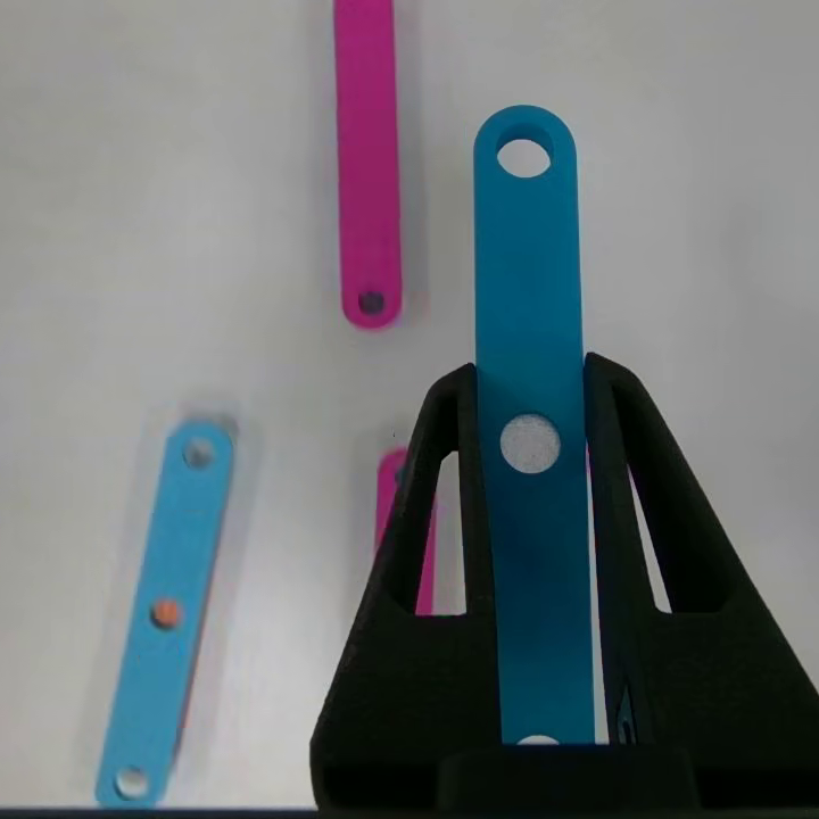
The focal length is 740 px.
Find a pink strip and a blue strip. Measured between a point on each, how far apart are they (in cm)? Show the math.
Pink strip: at (363, 305), depth ≈ 24.5 cm
Blue strip: at (156, 672), depth ≈ 22.4 cm
Offset in the image plane ≈ 12.9 cm
Depth offset = 24.5 − 22.4 = 2.1 cm
Distance = √(offset in the image plane² + depth offset²) = √(12.9² + 2.1²) = 13.1 cm
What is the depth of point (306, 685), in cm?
24.3
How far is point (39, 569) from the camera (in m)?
0.231
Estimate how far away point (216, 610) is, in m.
0.240
